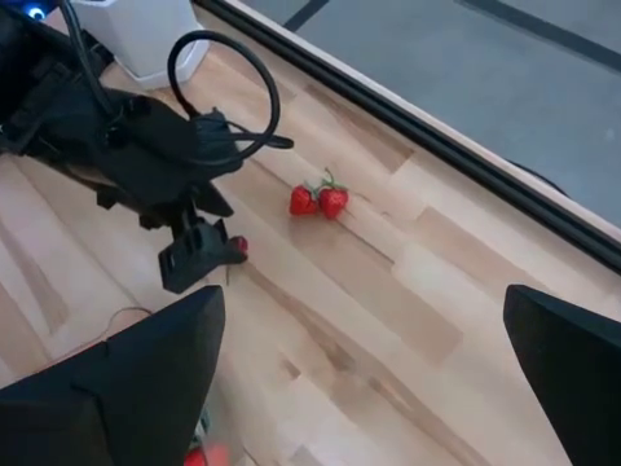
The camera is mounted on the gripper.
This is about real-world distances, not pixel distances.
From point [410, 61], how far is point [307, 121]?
The segment joining point [410, 61] and point [307, 121] has a length of 133.1 cm.
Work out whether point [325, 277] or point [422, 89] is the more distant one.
Comparing how far point [325, 277] and point [422, 89] are from the camera, the farther is point [422, 89].
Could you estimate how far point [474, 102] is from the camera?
Along the camera's viewing axis, point [474, 102] is 153.5 cm out.
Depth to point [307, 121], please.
The depth of point [307, 121] is 53.0 cm.
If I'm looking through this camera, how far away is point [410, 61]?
Point [410, 61] lies at roughly 167.1 cm from the camera.
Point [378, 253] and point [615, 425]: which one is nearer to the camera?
Between point [615, 425] and point [378, 253], the nearer to the camera turns out to be point [615, 425].
